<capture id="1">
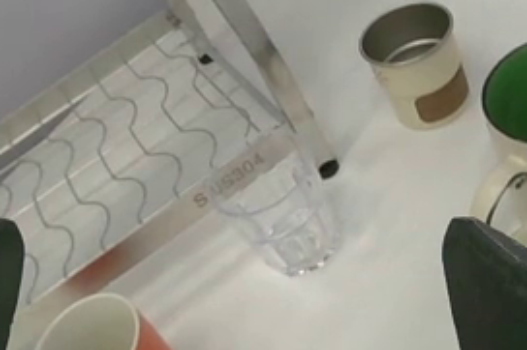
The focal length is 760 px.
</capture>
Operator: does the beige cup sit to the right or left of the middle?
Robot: right
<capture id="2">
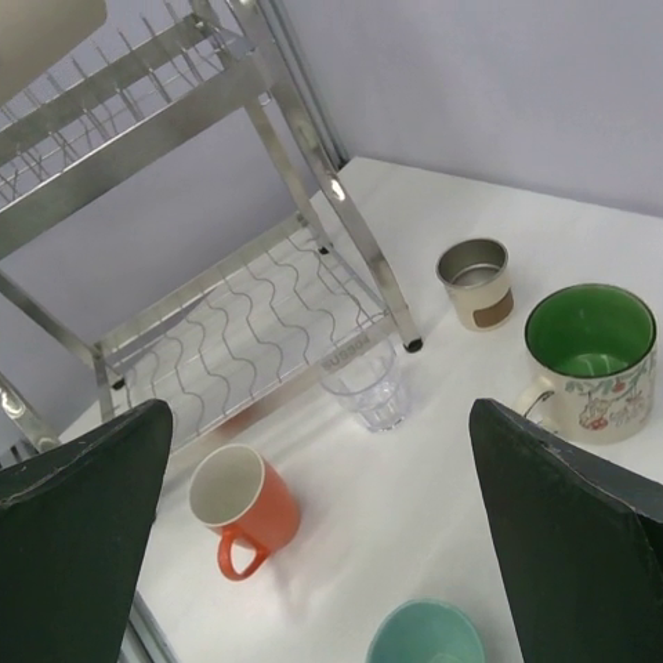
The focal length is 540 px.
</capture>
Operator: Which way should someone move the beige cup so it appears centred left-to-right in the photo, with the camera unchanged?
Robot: left
